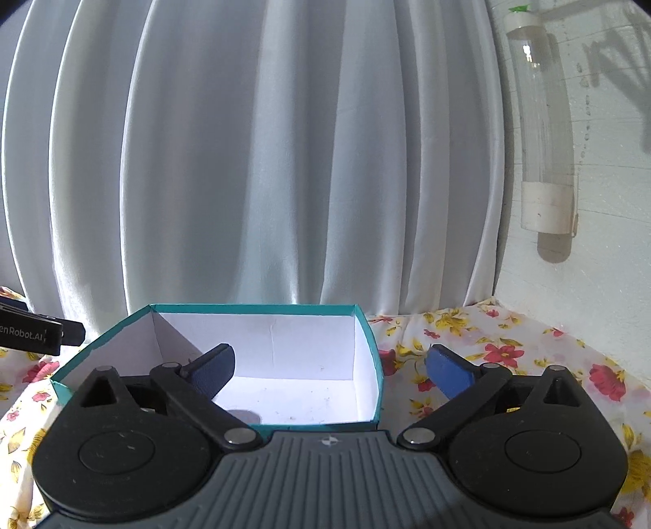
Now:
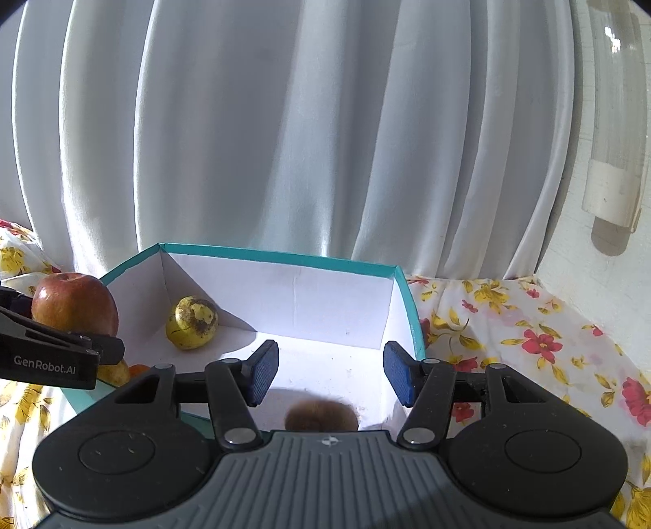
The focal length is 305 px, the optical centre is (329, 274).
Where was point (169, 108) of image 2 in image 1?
[149, 184]
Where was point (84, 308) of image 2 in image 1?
moved
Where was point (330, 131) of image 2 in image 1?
[289, 196]
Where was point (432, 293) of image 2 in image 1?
[396, 328]
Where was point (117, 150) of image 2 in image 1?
[104, 221]
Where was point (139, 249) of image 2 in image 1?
[129, 312]
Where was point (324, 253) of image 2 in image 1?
[294, 303]
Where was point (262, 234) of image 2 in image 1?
[238, 293]
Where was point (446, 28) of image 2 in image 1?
[381, 90]
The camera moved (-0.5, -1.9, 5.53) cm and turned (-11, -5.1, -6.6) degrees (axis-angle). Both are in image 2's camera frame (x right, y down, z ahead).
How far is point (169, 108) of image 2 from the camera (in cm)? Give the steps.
In image 1: (149, 184)
Lens distortion: too large to triangulate
Depth ≈ 31.6 cm
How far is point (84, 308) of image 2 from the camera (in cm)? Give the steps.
In image 1: it moved, so can't triangulate
Depth ≈ 13.9 cm
